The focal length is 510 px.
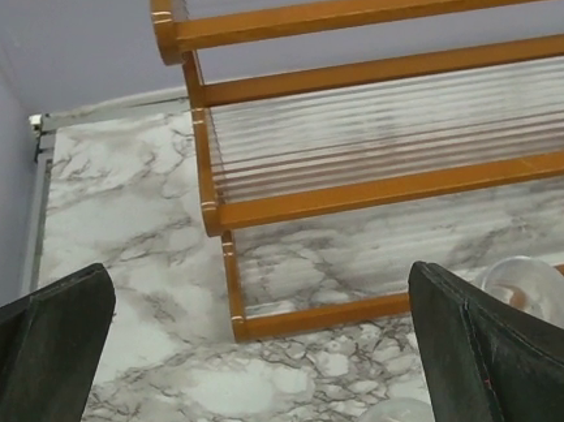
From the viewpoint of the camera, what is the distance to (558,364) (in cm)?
7.6

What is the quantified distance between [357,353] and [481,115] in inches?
13.11

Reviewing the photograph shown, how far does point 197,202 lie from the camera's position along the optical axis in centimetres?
57.7

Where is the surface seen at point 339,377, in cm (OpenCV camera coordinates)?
(5.3, 15.3, 46.9)

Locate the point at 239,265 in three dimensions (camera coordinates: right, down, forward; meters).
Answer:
(-0.045, 0.056, 0.532)

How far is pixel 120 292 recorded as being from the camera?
524mm

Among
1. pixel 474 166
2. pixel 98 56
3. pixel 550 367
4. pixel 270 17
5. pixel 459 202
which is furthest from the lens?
pixel 98 56

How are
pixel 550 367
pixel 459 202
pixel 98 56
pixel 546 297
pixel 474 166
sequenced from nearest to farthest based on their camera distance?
pixel 550 367, pixel 546 297, pixel 474 166, pixel 459 202, pixel 98 56

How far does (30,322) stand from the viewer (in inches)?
3.97

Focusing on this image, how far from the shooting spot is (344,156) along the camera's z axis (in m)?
0.598

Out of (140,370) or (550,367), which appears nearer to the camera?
(550,367)

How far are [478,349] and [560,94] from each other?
63.1 centimetres

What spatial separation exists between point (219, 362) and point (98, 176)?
0.272m

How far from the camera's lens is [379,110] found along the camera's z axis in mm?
629

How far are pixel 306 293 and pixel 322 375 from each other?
8.2cm

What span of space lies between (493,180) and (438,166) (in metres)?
0.200

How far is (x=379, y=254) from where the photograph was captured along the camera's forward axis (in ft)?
1.742

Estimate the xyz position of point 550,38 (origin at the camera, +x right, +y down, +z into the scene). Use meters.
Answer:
(0.244, -0.157, 0.459)

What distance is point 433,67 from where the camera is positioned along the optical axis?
0.456 metres

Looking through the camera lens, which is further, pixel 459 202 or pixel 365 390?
pixel 459 202

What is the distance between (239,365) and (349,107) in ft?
1.108

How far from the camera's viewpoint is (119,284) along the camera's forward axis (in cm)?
52.9

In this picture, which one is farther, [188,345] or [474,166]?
[188,345]
